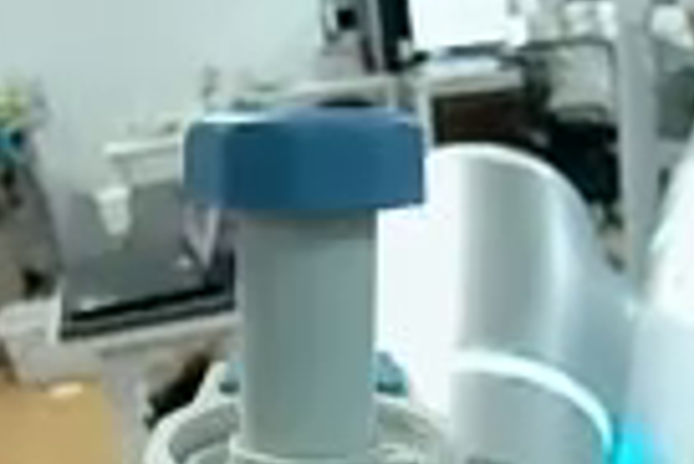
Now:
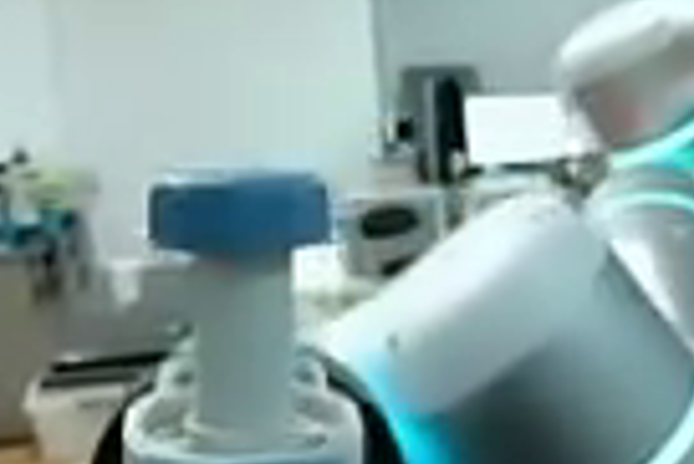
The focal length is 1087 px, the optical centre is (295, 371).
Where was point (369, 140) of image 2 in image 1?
[312, 31]
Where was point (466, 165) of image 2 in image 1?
[412, 52]
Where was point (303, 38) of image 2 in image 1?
out of view
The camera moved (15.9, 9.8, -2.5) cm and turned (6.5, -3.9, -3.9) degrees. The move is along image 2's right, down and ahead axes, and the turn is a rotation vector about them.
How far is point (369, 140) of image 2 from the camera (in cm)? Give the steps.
Match in image 1: (312, 31)
Lens distortion: too large to triangulate
Depth by eye ≈ 530.9 cm
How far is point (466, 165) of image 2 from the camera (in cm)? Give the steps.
Match in image 1: (412, 52)
Lens distortion: too large to triangulate
Depth by eye ≈ 523.1 cm
